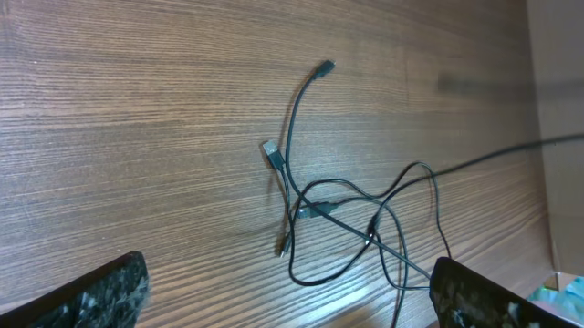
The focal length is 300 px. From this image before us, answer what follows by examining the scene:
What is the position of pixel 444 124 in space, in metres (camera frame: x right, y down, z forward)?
(0.254, -0.067, 0.491)

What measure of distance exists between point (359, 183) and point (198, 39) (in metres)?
0.250

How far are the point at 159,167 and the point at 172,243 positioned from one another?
6.9 cm

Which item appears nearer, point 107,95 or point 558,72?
point 107,95

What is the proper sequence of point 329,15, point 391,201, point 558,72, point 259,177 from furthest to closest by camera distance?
1. point 558,72
2. point 391,201
3. point 329,15
4. point 259,177

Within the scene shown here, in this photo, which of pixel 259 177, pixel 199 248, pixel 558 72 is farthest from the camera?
pixel 558 72

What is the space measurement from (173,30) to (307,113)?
16.0cm

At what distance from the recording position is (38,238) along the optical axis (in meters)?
0.214

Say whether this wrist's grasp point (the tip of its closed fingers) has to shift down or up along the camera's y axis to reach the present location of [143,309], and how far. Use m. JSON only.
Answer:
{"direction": "down", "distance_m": 0.089}

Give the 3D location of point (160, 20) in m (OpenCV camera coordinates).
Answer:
(-0.120, -0.130, 0.265)

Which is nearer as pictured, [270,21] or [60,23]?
[60,23]

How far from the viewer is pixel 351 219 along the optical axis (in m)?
0.373

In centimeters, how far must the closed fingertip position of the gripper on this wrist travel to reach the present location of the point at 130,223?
20.2

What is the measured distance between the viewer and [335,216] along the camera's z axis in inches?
14.17

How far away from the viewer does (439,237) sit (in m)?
0.469

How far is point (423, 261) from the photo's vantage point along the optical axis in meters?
0.446

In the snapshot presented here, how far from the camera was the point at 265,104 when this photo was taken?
0.317 meters

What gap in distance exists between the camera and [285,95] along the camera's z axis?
0.330 metres

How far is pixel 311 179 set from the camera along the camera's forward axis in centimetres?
34.4

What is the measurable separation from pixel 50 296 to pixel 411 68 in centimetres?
48.5

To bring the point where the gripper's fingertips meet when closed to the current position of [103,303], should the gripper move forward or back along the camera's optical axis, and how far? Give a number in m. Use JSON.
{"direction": "back", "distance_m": 0.022}

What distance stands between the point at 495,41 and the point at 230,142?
0.615 metres

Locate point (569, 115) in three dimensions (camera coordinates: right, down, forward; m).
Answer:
(0.623, -0.111, 0.658)

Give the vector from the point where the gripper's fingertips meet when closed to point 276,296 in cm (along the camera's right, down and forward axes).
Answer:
(-1.7, 10.7, 21.8)

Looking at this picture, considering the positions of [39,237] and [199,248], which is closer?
[39,237]

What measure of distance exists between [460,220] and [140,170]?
495 millimetres

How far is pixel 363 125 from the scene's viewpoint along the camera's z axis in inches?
15.45
